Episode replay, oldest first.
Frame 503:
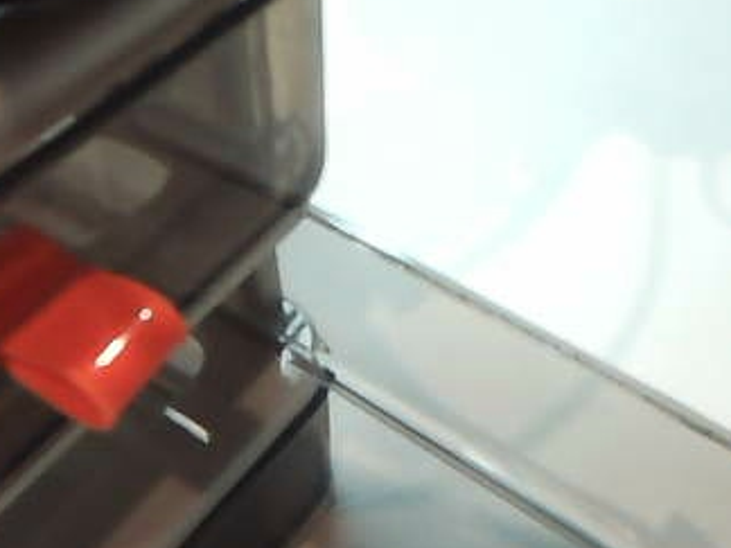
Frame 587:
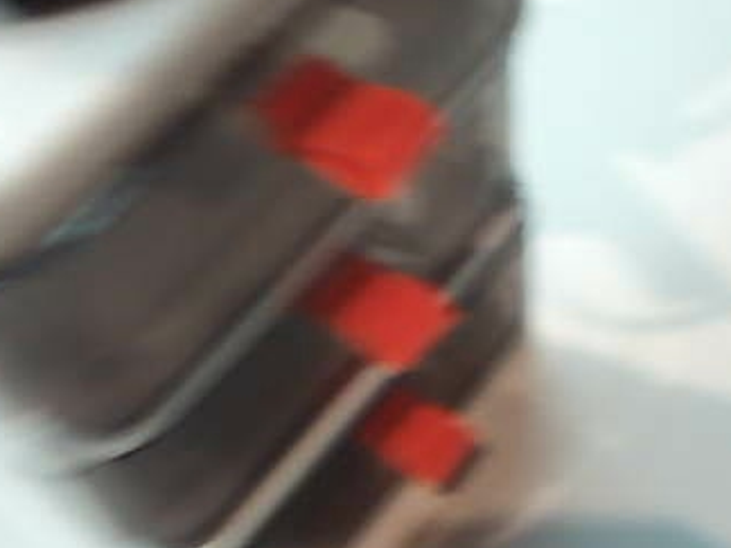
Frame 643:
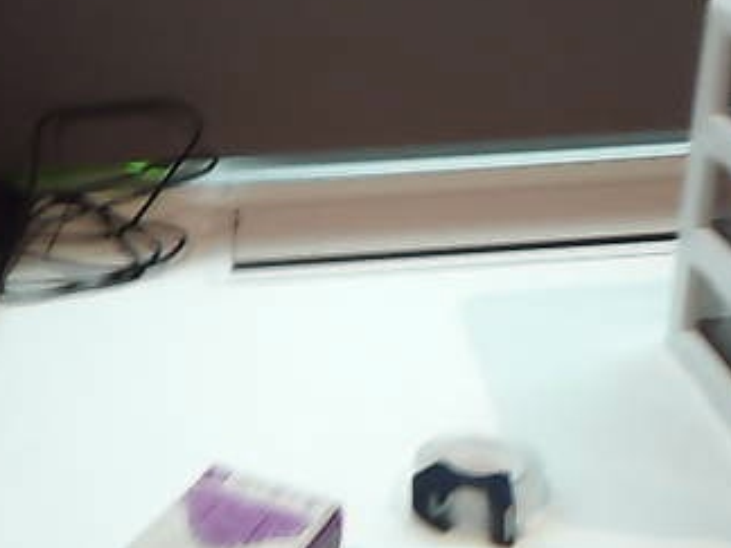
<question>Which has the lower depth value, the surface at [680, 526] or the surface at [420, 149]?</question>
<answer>the surface at [680, 526]</answer>
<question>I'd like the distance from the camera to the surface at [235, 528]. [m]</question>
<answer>0.329m</answer>
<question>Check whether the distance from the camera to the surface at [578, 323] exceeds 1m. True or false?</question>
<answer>false</answer>
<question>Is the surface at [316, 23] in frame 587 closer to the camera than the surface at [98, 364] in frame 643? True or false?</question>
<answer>true</answer>
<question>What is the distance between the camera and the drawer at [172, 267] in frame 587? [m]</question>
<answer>0.150m</answer>
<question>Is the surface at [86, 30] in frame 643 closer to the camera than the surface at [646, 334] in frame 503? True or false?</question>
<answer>false</answer>
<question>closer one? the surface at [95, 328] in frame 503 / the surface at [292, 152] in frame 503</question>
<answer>the surface at [95, 328] in frame 503</answer>
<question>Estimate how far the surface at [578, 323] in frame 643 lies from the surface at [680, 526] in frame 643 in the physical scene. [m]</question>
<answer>0.153m</answer>
